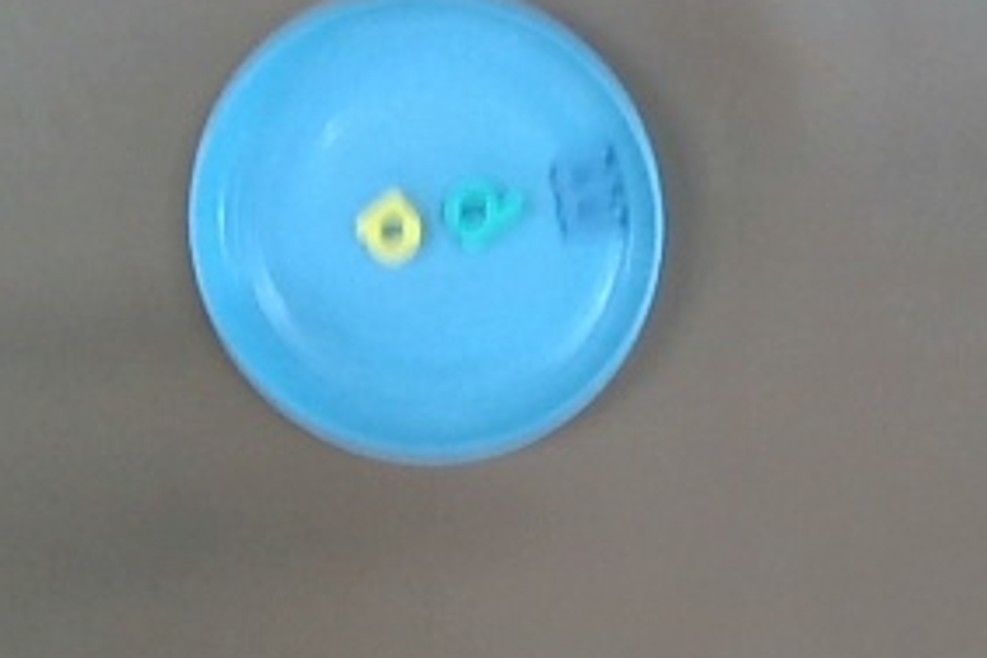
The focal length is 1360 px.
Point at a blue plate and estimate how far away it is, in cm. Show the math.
Location: (428, 215)
Opposite edges: (190, 222), (663, 222)
Apparent size = 663 - 190 = 473 px
Actual size ≈ 19.8 cm
Distance from the camera = focal length × actual size / apparent size = 1360 × 19.8 / 473 = 56.9 cm
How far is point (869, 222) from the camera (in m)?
0.585
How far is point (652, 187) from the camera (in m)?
0.563
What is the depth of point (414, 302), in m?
0.589
